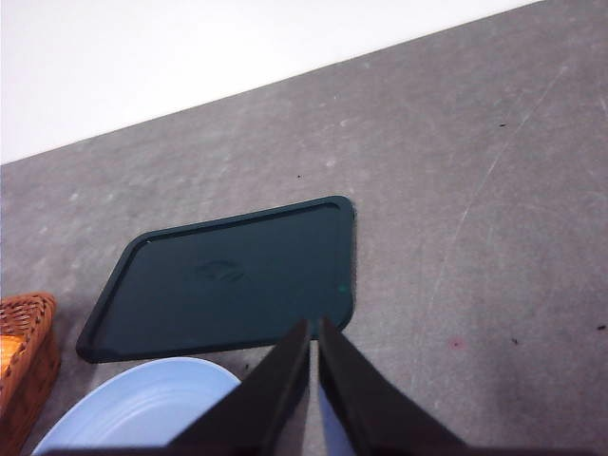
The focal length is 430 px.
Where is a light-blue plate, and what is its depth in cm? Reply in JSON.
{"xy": [144, 406], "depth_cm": 33.9}
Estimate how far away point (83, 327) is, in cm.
43.0
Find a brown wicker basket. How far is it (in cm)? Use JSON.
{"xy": [26, 313], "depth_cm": 39.6}
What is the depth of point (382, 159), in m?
0.47
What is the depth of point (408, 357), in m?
0.30
